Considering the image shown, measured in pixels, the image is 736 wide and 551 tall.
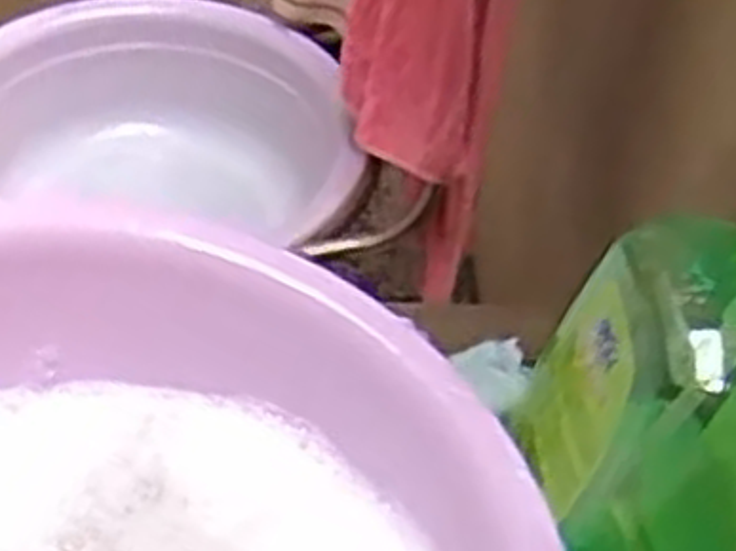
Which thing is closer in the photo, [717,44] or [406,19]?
[717,44]

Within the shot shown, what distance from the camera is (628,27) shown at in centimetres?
87.9

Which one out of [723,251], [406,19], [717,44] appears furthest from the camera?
[406,19]

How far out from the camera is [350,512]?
611mm

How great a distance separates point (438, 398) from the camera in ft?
1.972

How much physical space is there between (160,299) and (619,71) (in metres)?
0.382

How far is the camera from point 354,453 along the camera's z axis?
2.040 ft

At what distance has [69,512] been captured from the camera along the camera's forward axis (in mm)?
599

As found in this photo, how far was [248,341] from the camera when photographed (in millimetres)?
622

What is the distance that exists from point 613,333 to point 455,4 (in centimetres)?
37.4

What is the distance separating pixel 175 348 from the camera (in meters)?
0.634

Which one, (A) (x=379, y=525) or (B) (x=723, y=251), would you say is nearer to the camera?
(B) (x=723, y=251)

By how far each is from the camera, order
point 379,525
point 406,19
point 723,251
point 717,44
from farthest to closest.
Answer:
1. point 406,19
2. point 717,44
3. point 379,525
4. point 723,251

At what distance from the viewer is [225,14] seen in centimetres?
121.9

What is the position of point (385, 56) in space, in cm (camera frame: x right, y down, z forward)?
(1.0, -14.4, 93.0)

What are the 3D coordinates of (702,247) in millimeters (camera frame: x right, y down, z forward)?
(128, -10, 546)

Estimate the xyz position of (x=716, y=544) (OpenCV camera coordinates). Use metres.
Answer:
(0.146, 0.114, 0.593)

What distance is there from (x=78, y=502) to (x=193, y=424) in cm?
6.7

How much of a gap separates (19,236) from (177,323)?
81mm

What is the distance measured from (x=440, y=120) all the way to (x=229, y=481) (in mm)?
357

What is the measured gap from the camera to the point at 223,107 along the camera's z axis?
124.2 centimetres

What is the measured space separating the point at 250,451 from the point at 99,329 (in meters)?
0.088
